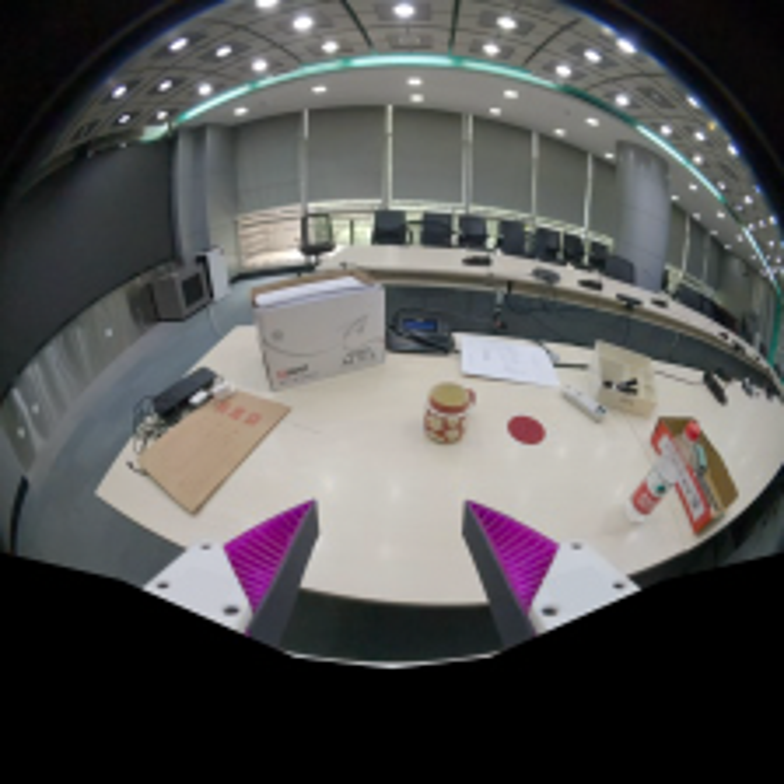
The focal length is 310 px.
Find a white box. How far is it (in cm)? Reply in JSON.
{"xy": [306, 337], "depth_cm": 69.3}
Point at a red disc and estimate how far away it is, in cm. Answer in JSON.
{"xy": [519, 428], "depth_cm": 63.5}
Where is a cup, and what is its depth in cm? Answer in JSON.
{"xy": [446, 407], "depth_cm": 55.4}
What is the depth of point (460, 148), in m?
3.828
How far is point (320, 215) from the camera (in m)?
4.247
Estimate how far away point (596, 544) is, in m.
0.387
